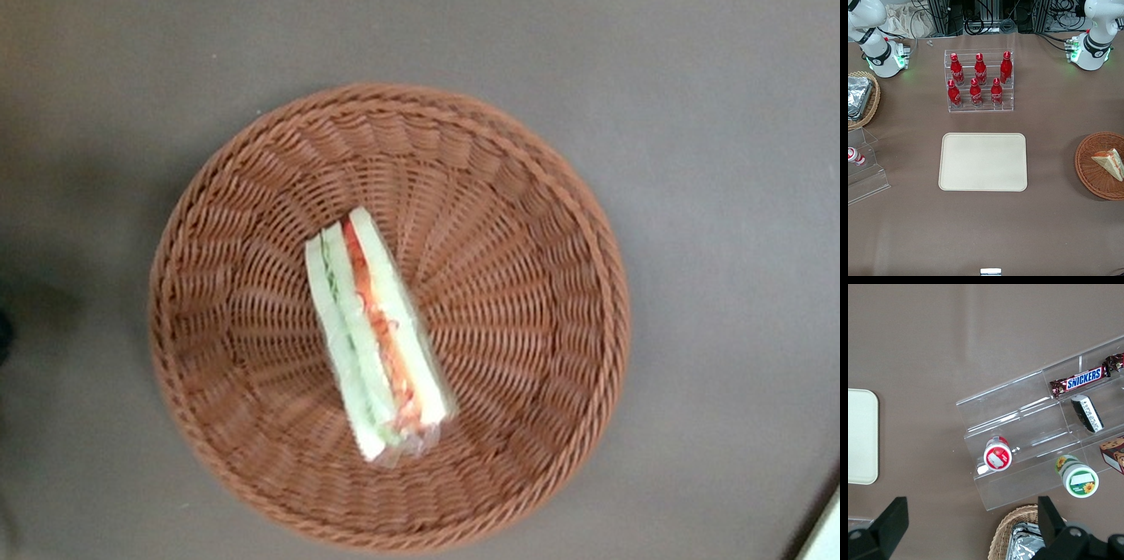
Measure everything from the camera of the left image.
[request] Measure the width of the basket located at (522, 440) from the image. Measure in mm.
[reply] The basket located at (522, 440): about 292 mm.
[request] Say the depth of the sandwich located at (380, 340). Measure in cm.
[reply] Depth: 36.3 cm.
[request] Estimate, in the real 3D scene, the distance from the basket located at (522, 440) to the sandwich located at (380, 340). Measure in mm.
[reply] I get 143 mm.
